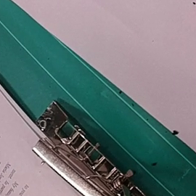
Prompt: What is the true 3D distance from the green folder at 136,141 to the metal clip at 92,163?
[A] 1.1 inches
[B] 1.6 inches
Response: A

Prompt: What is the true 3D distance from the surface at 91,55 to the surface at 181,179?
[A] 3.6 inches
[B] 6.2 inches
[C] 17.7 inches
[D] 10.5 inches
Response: A

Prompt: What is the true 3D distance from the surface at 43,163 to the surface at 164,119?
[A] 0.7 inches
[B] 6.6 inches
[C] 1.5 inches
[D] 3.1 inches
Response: D

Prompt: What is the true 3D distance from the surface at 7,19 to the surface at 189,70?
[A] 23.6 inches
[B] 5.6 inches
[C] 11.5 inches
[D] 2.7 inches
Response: B

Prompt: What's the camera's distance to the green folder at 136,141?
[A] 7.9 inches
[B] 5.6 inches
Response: B

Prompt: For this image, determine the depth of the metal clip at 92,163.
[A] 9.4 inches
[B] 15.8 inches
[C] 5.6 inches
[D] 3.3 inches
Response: C

